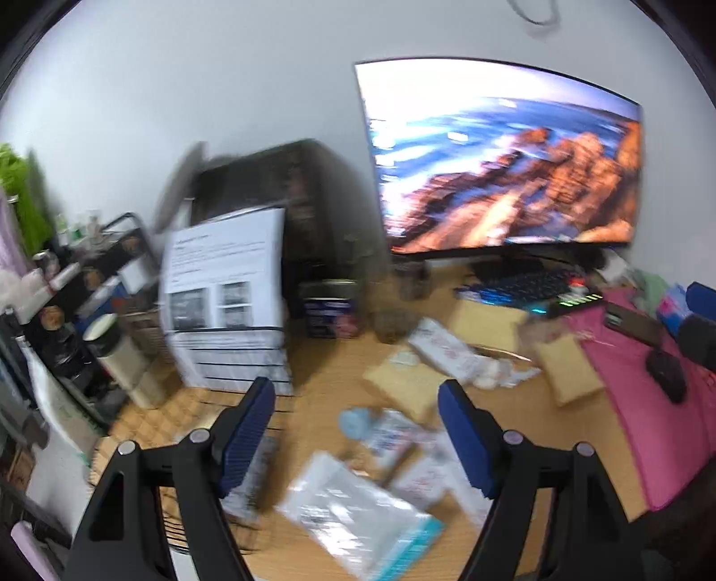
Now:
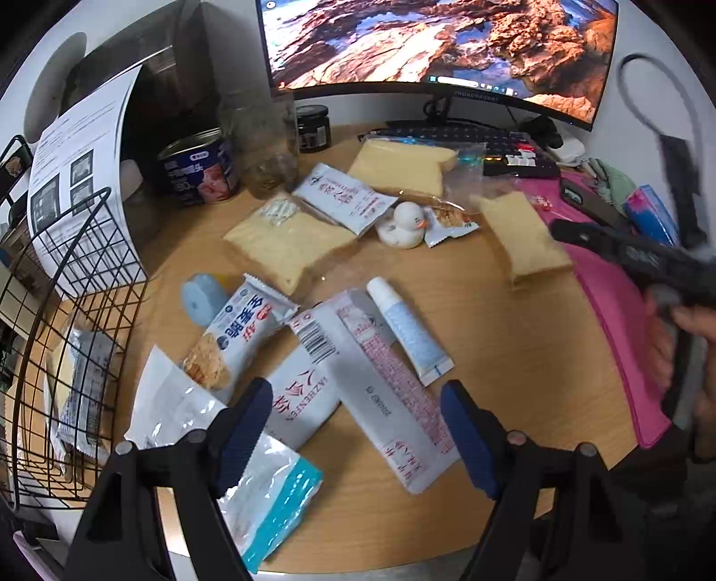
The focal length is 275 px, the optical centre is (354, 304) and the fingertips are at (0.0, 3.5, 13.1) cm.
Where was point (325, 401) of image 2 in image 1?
[440, 488]
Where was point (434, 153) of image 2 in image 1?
[510, 313]
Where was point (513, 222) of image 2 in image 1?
[563, 361]
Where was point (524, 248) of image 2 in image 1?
[570, 380]
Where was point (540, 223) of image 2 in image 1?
[582, 358]
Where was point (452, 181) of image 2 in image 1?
[523, 334]
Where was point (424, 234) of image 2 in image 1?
[503, 380]
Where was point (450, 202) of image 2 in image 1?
[521, 356]
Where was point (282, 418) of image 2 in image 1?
[414, 497]
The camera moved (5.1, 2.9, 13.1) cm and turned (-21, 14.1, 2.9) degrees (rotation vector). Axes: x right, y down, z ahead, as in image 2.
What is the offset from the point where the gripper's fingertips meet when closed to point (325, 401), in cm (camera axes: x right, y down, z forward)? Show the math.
Same point in image 1: (440, 488)
Lens distortion: too large to triangulate
Estimated depth ≈ 16.9 cm
Right of the camera ≈ -1.9 cm
Down from the camera ≈ 6.2 cm
Offset = (right, down, depth) - fingertips = (-1.9, 6.2, 16.9) - (0.0, 3.5, 13.1) = (-1.9, 2.7, 3.8) cm
Between the fingers? no
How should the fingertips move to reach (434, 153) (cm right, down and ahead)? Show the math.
Same point in image 1: (510, 313)
Lens distortion: too large to triangulate
Estimated depth ≈ 25.0 cm
Right of the camera ≈ 8.4 cm
Down from the camera ≈ -16.0 cm
Offset = (right, down, depth) - fingertips = (8.4, -16.0, 25.0) - (0.0, 3.5, 13.1) = (8.4, -19.5, 11.9) cm
Between the fingers? no
